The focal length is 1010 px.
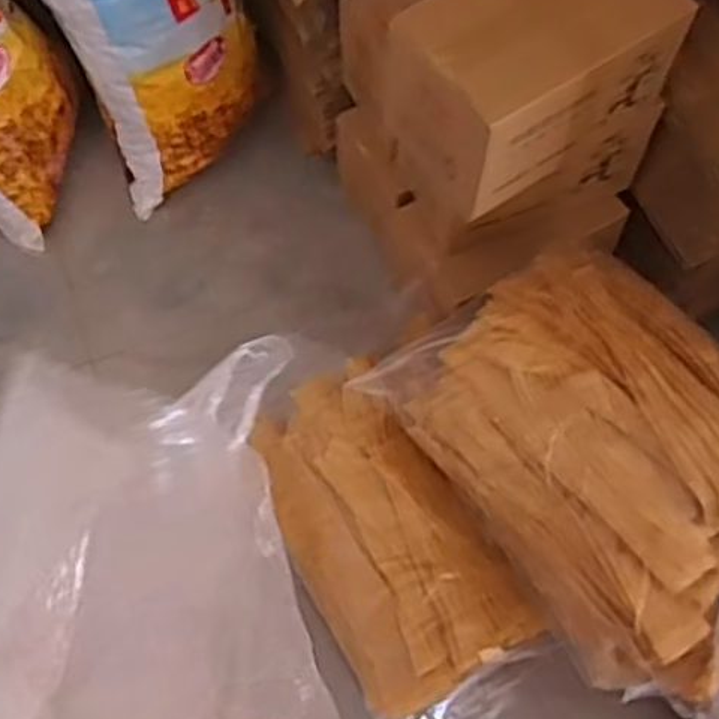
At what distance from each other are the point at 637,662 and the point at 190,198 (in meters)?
0.953

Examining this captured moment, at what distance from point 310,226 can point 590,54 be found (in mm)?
753

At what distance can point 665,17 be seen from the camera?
1063 mm

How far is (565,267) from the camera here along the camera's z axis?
1.207 meters

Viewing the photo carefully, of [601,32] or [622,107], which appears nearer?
[601,32]

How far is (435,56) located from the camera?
102.8 cm

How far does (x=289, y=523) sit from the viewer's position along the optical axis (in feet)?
4.376

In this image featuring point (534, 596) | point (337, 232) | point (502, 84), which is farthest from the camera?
point (337, 232)

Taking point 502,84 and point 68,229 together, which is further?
point 68,229

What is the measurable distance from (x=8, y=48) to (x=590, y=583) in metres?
1.061

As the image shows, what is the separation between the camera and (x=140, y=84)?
144.9 cm

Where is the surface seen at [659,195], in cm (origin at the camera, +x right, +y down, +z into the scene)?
(39.5, -21.7, 134.9)

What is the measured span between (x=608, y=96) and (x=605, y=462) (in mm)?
395

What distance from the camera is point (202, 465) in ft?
1.971

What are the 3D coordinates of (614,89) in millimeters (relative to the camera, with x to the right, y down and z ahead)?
(278, -295, 1105)

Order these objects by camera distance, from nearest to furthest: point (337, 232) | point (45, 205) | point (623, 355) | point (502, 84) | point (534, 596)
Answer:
point (502, 84) → point (623, 355) → point (534, 596) → point (45, 205) → point (337, 232)

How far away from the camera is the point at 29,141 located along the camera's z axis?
1479 millimetres

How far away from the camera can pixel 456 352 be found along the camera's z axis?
3.890ft

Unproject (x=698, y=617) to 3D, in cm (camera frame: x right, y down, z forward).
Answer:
(33.1, 25.1, 103.8)

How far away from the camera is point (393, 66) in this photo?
110.2cm

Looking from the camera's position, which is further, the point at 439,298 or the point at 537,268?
the point at 439,298

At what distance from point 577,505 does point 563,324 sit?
201 millimetres

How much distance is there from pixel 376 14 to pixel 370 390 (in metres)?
0.470
